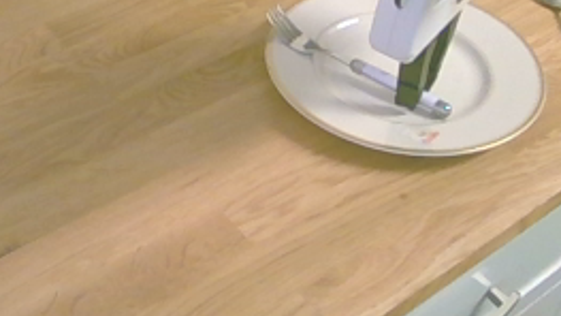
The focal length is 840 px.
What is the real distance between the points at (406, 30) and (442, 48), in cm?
13.0
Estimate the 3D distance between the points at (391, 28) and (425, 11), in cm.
2.7
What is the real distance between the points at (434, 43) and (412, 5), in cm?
10.3
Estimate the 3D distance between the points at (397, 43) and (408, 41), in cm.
0.8
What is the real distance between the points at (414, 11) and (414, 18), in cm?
0.5
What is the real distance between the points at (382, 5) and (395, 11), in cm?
1.1
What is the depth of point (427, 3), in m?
0.598
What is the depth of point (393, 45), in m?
0.617
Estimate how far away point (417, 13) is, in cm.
59.7
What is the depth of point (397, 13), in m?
0.606
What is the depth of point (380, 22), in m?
0.617
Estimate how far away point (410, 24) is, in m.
0.602
